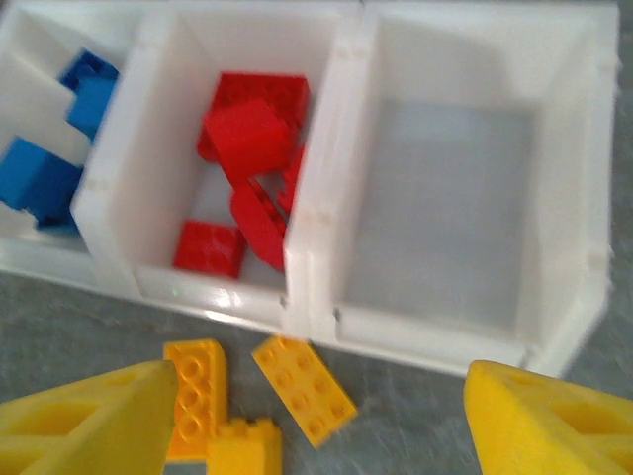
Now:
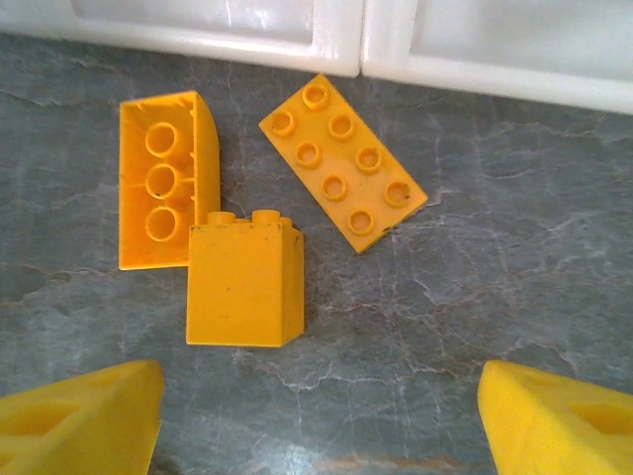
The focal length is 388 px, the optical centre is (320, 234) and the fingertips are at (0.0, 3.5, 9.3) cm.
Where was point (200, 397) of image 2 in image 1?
out of view
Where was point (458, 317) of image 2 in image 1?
out of view
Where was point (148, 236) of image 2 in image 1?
[180, 435]
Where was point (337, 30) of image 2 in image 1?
[295, 324]
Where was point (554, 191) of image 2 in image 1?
[437, 404]
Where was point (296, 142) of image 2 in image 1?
[275, 368]
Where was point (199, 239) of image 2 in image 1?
[214, 448]
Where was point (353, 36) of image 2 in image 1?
[303, 328]
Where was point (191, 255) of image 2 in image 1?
[209, 457]
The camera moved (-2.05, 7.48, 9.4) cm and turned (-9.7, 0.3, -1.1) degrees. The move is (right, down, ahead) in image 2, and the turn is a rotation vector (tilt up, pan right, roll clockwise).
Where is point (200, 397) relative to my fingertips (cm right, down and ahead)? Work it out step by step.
Same point in image 1: out of view, so can't triangulate
Depth ≈ 15.2 cm
Right of the camera = (x - centre x) * depth / focal length = (200 - 320) * 15.2 / 388 = -4.7 cm
Down from the camera = (y - centre y) * depth / focal length = (397 - 234) * 15.2 / 388 = 6.4 cm
Offset = (right, down, depth) - fingertips = (-4.7, 6.4, 15.2) - (0.0, 3.5, 9.3) = (-4.7, 2.9, 5.9) cm
Between the fingers? no
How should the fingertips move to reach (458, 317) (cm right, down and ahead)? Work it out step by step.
Same point in image 1: out of view, so can't triangulate
Depth ≈ 13.8 cm
Right of the camera = (x - centre x) * depth / focal length = (458 - 320) * 13.8 / 388 = 4.9 cm
Down from the camera = (y - centre y) * depth / focal length = (317 - 234) * 13.8 / 388 = 3.0 cm
Offset = (right, down, depth) - fingertips = (4.9, 3.0, 13.8) - (0.0, 3.5, 9.3) = (4.9, -0.5, 4.5) cm
Between the fingers? no
